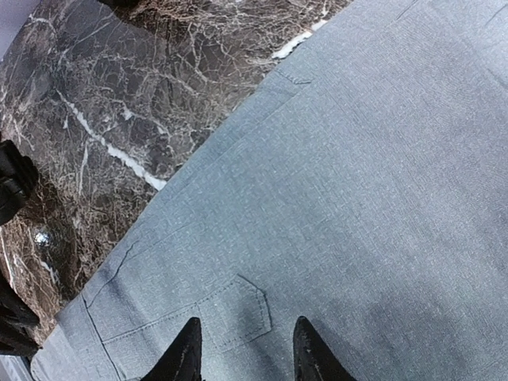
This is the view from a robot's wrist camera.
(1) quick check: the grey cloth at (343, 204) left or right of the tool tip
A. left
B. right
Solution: B
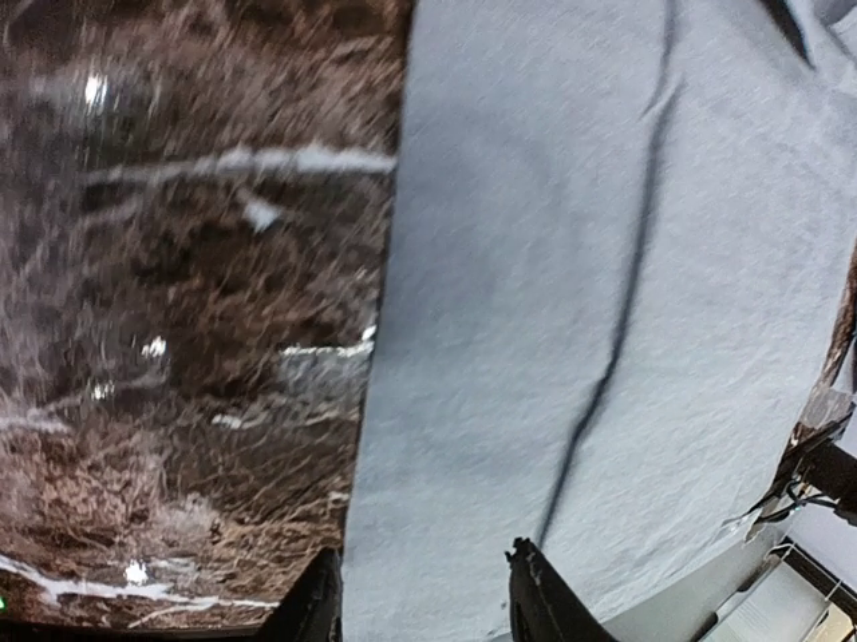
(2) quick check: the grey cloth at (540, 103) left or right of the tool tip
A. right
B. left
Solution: A
